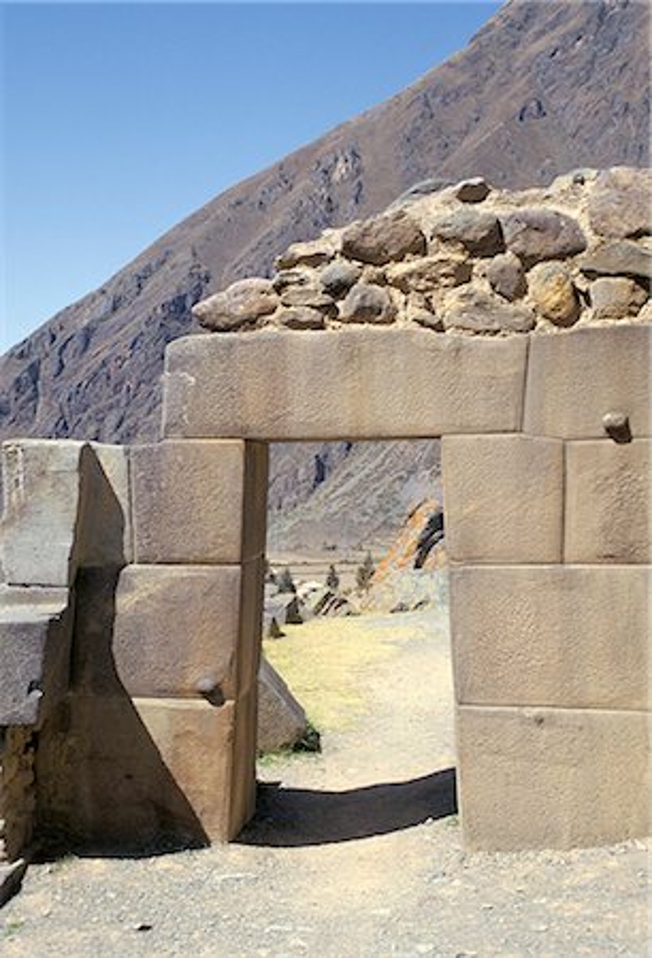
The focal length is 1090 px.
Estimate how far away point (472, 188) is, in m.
5.949
